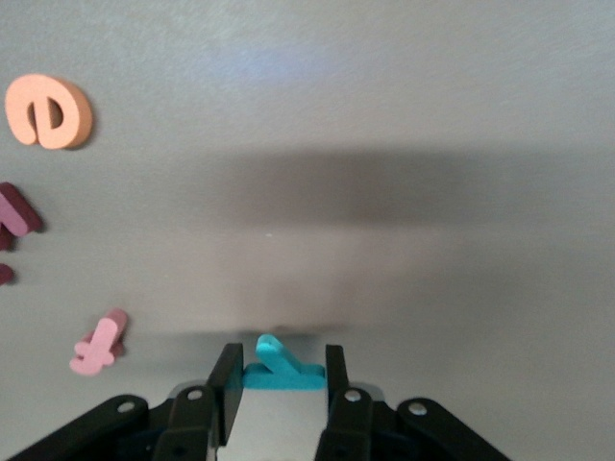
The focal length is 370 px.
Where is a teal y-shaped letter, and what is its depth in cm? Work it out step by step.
Pixel: (288, 372)
Opposite edges: (284, 346), (284, 390)
Size in the image = 390 - 346 = 44 px
Physical size ≈ 1.8 cm
Distance = focal length × physical size / size in the image = 370 × 1.8 / 44 = 15.1 cm
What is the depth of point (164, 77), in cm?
13.6
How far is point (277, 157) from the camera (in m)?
0.14
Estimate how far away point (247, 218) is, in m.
0.15
